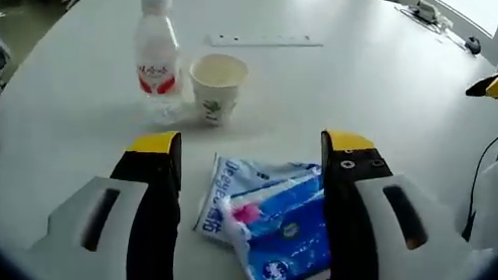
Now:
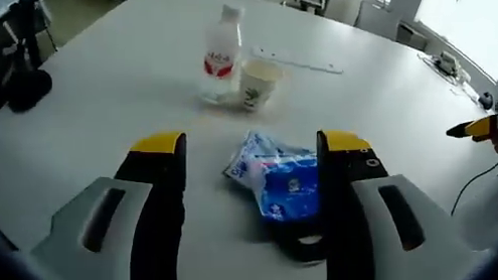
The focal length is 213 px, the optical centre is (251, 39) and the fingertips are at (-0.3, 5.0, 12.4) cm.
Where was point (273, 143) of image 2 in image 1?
[253, 168]
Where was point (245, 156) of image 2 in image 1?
[219, 201]
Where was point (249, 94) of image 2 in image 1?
[208, 107]
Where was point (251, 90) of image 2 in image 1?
[209, 102]
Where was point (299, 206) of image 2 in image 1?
[304, 257]
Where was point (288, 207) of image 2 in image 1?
[289, 263]
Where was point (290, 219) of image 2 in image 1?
[293, 276]
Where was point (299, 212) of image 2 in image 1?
[304, 262]
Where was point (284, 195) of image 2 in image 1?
[281, 249]
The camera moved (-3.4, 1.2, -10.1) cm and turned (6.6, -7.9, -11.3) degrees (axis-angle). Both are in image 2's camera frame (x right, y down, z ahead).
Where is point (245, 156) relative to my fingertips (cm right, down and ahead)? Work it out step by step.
Match in image 1: (219, 201)
Lens distortion: too large to triangulate
Depth ≈ 24.9 cm
Right of the camera ≈ -0.7 cm
Down from the camera ≈ 15.3 cm
From the fingertips = (right, down, depth) - fingertips = (-0.7, 15.3, 24.9) - (-0.3, 5.0, 12.4) = (-0.4, 10.3, 12.5) cm
Between the fingers? no
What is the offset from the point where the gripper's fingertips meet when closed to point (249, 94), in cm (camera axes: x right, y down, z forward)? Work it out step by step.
Match in image 1: (208, 107)
Lens distortion: small
Without the rotation = (208, 107) rotated by (-6.6, 7.9, 11.3) degrees = (222, 126)
Disparity in y = 126 - 94 = 32 px
Pixels from centre = 126 - 39 = 87 px
Depth = (focal length × move down - pixels from centre × move ahead) / disparity = (213 × 1.2 - 87 × (-10.1)) / 32 = (255.6 - (-878.7)) / 32 = 1134.3 / 32 = 35.4 cm
Right of the camera ≈ -0.5 cm
Down from the camera ≈ 9.2 cm
From the fingertips = (right, down, depth) - fingertips = (-0.5, 9.2, 35.4) - (-0.3, 5.0, 12.4) = (-0.2, 4.2, 23.0) cm
Between the fingers? no
